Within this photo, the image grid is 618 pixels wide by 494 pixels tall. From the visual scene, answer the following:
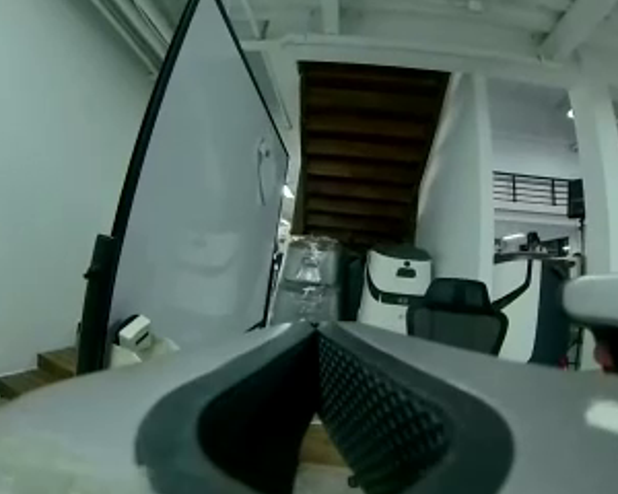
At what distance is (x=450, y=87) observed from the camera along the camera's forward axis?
2.162 m

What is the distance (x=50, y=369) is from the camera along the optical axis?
5.398ft

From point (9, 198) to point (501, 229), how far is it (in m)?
5.508

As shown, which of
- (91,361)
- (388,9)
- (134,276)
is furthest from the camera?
(388,9)

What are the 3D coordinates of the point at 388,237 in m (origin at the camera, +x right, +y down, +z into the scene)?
(0.879, -0.084, 3.454)

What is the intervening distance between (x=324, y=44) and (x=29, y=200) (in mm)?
2150

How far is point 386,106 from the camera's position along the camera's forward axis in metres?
2.368

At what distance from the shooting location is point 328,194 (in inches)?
126.49

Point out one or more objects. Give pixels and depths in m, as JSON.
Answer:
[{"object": "board", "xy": [202, 227], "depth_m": 0.738}]

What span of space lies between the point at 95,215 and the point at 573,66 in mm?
3727

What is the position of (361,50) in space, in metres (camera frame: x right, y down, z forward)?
(0.370, -1.294, 1.778)

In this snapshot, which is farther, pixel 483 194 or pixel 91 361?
pixel 483 194

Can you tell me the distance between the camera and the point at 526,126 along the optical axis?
290.3 centimetres

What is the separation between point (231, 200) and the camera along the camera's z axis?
0.902 metres

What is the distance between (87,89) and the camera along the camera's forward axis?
1.671 m

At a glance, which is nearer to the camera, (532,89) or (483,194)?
(483,194)

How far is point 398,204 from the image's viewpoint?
3259mm

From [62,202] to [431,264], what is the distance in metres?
2.912
